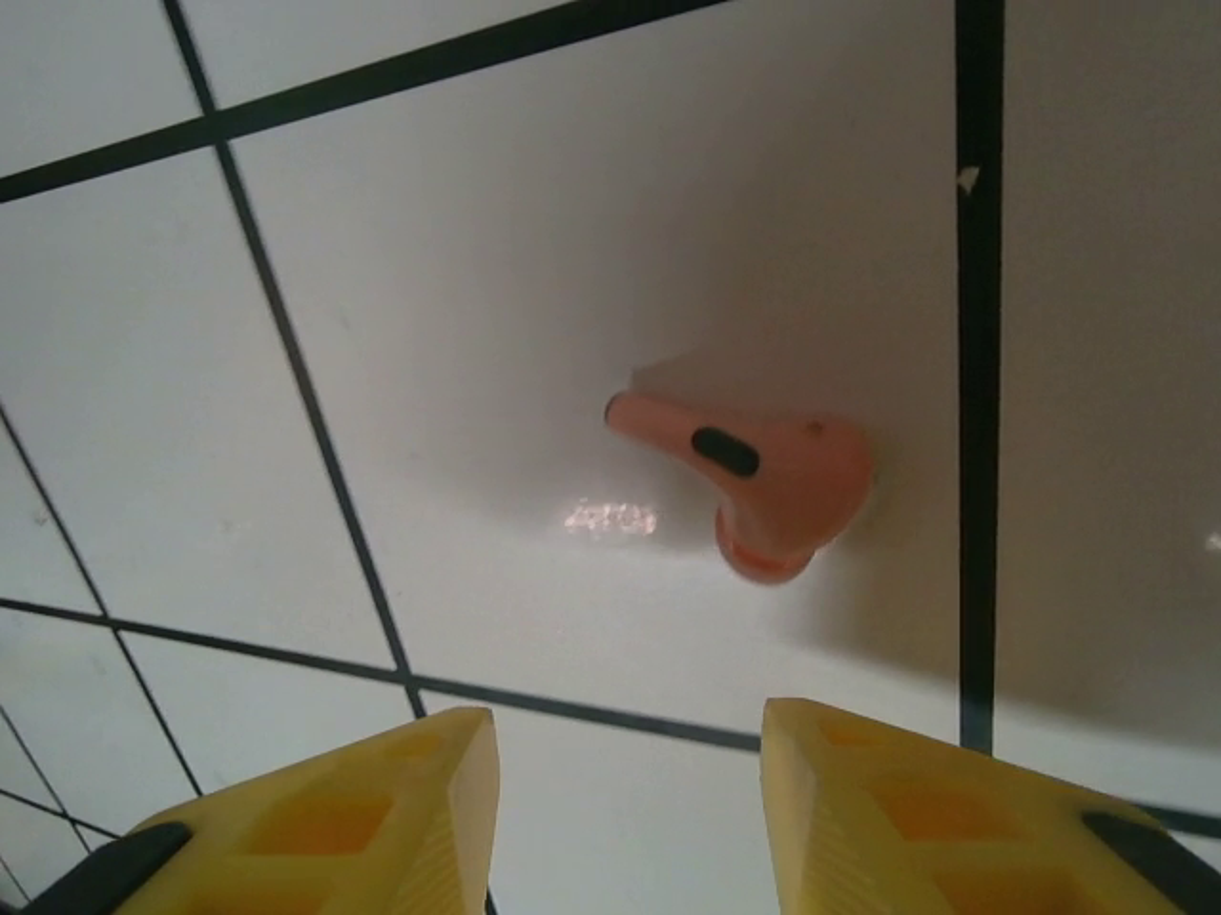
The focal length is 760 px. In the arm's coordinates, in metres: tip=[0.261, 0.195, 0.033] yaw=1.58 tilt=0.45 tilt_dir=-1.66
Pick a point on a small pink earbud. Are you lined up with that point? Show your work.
Small pink earbud: pixel (794, 477)
Where the gripper would land: (690, 642)
Error right in the image ≈ 0.016 m
Error up in the image ≈ 0.036 m
Image right, in the arm's axes = (cos(yaw), sin(yaw)) = (cos(1.58), sin(1.58)) = (-0.009, 1.000)
Image up, in the arm's axes = (-sin(yaw), cos(yaw)) = (-1.000, -0.009)
Move = error right × image right + error up × image up = 0.016 × (-0.009, 1.000) + 0.036 × (-1.000, -0.009) = (-0.036, 0.016) m
New position = tip + move = (0.261, 0.195) + (-0.036, 0.016) = (0.225, 0.211) m
Distance to move = √((-0.036)² + 0.016²) = 0.039 m
Lined up (within 0.02 m)? 0.039 ≥ 0.02, so no
